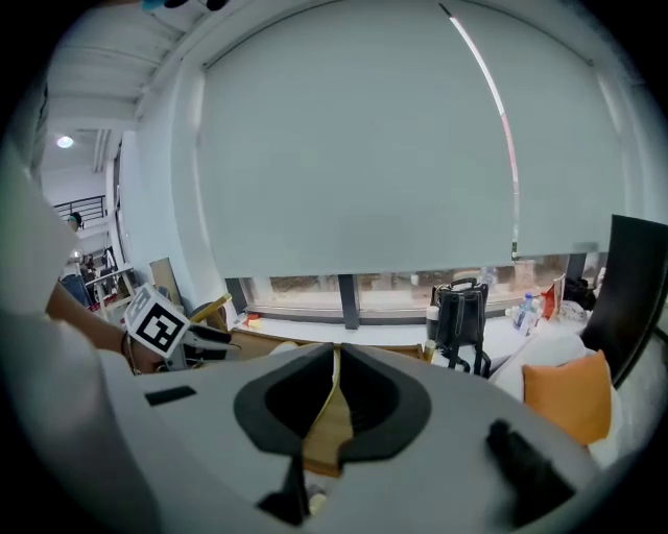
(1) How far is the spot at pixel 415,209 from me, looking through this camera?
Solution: 22.8in.
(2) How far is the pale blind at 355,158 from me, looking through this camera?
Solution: 22.5in.
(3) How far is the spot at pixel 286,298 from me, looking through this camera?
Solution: 50.2in.
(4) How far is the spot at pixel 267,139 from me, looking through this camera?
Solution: 24.4in.
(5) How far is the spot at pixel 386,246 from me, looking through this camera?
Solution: 25.8in.
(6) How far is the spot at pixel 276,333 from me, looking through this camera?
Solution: 37.5in.
